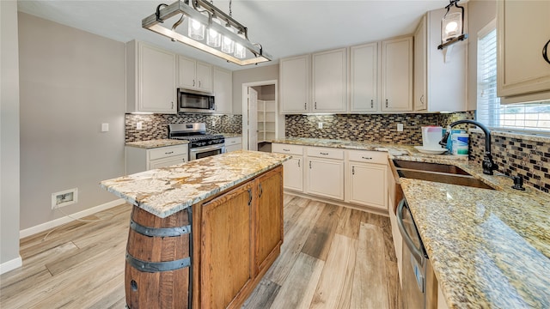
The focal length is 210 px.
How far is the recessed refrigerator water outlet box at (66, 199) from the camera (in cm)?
262.5
